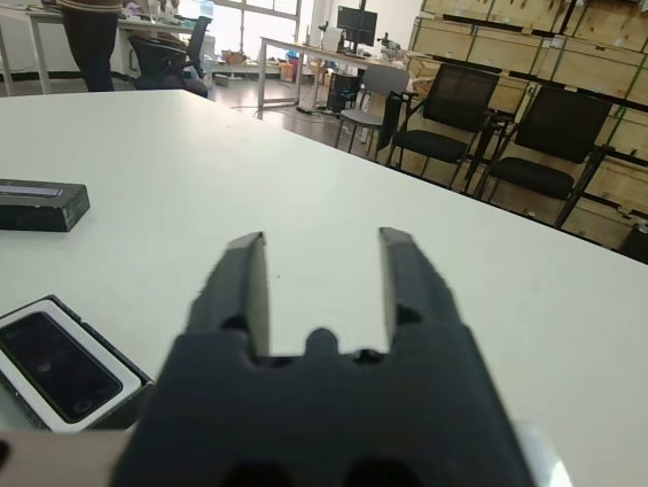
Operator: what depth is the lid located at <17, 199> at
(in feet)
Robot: 1.0 feet
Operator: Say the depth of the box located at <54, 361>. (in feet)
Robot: 0.6 feet
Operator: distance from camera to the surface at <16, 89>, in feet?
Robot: 9.9 feet
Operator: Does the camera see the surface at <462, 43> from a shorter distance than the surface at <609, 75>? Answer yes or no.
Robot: no
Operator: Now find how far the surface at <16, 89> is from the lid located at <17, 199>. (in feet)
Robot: 12.7 feet
